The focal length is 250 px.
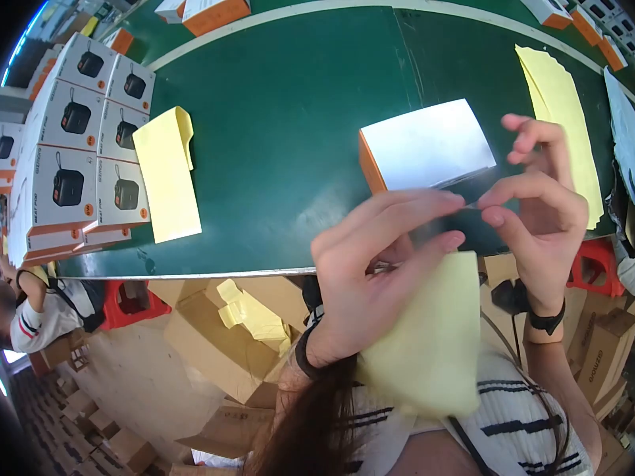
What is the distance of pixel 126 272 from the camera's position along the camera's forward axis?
35.7 centimetres

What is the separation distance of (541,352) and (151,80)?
76.7 cm

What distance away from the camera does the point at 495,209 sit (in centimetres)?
11.1

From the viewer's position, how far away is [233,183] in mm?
303

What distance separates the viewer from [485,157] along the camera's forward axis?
0.151 meters

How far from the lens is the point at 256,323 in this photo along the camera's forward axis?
111.9cm

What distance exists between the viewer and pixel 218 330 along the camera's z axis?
112.3 cm

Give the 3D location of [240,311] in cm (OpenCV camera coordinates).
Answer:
(-38.0, 35.4, 111.2)

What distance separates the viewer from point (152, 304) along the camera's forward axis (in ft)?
3.686

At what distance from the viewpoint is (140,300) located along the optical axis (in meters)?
1.357

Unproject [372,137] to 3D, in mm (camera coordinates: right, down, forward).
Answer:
(39, -73, 163)

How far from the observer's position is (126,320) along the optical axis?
37.58 inches

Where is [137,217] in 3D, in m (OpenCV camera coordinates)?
(-0.283, -0.033, 0.305)
